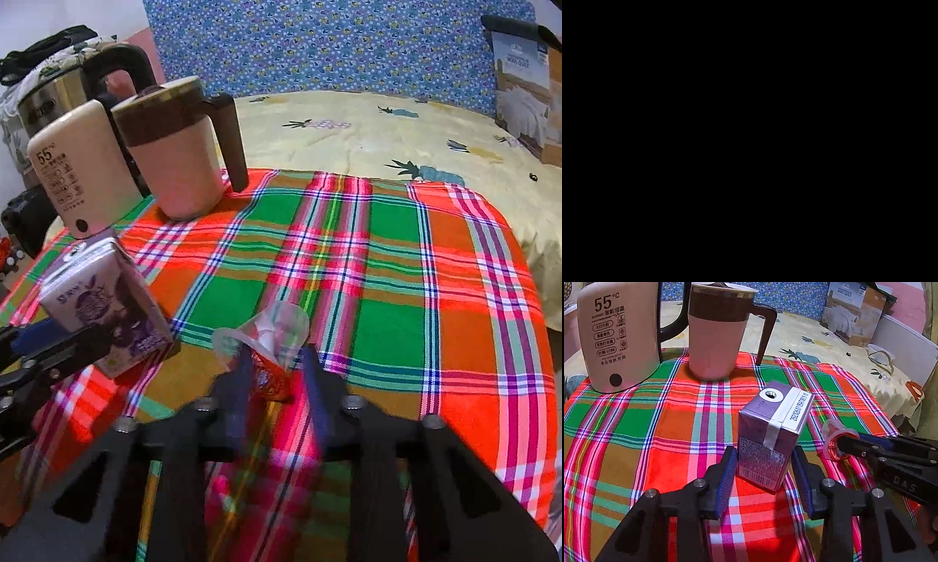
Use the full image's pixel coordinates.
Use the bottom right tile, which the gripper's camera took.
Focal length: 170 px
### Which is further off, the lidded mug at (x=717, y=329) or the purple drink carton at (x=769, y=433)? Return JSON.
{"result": "lidded mug"}

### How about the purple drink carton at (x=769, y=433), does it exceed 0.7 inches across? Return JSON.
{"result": true}

